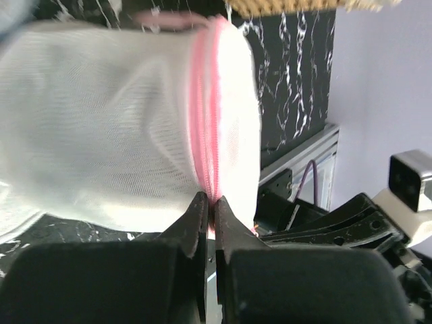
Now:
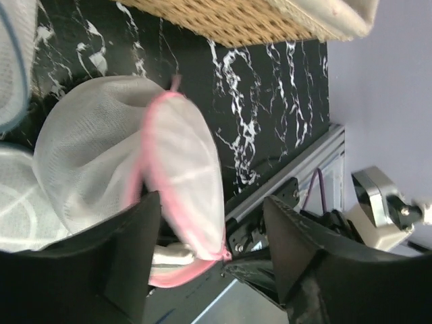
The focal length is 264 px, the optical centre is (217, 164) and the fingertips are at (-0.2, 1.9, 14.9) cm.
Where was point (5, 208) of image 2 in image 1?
out of view
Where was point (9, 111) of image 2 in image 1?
[8, 13]
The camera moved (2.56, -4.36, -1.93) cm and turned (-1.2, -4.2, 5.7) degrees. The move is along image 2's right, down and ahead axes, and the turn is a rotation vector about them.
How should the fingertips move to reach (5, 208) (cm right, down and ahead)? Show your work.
Match in image 1: out of view, so can't triangulate
Depth ≈ 22.4 cm
Right of the camera ≈ -18.2 cm
Down from the camera ≈ 3.8 cm
From the fingertips = (right, down, depth) - fingertips = (-18.2, 3.8, 22.4) - (-0.2, 1.9, 14.9) = (-18.0, 1.9, 7.5) cm
Between the fingers? no
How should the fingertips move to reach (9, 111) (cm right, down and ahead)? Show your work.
Match in image 1: (8, 13)
Lens distortion: small
Corrected for the turn = (8, 13) rotated by (1.2, 4.2, -5.7) degrees = (22, 34)
Disparity in y = 34 - 111 = -77 px
Pixels from centre = 34 - 164 = -130 px
Depth = (focal length · move down - pixels from centre · move ahead) / disparity = (264 · (-4.36) - (-130) · (-1.93)) / (-77) = (-1151.04 - 250.9) / (-77) = -1401.94 / (-77) = 18.2 cm
Right of the camera ≈ -14.5 cm
Down from the camera ≈ -3.7 cm
From the fingertips = (right, down, depth) - fingertips = (-14.5, -3.7, 18.2) - (-0.2, 1.9, 14.9) = (-14.3, -5.6, 3.3) cm
Between the fingers? no
